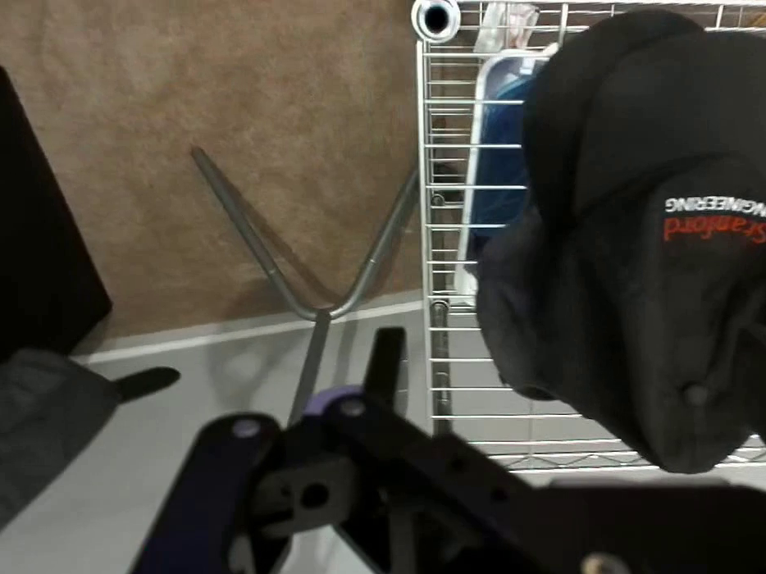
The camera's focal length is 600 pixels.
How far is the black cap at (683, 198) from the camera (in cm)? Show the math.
Actual span ~ 26.0 cm
Edges: (614, 432), (733, 33)
Span in pixels = sqrt((733 - 614)**2 + (432 - 33)**2) = 416 px
Distance from the camera = focal length * actual span / span in pixels = 600 * 26.0 / 416 = 37.5 cm
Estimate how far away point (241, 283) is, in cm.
150.8
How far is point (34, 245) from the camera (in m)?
1.270
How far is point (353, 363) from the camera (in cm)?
131.6
